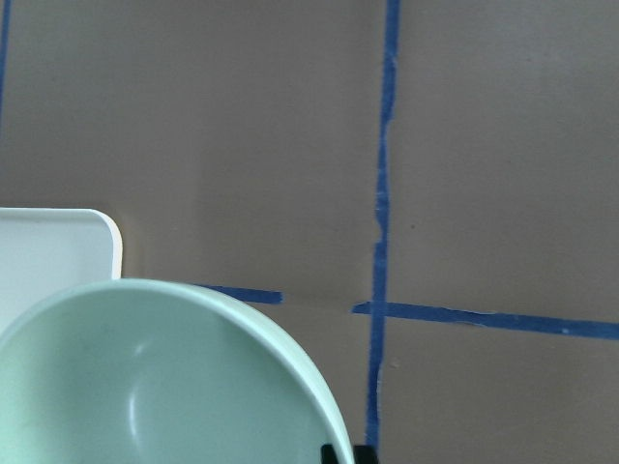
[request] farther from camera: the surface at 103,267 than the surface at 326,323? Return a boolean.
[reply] true
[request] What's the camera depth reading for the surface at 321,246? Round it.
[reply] 33 cm
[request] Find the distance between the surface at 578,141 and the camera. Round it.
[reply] 28 cm
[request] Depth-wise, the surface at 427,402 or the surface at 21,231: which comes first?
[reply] the surface at 427,402
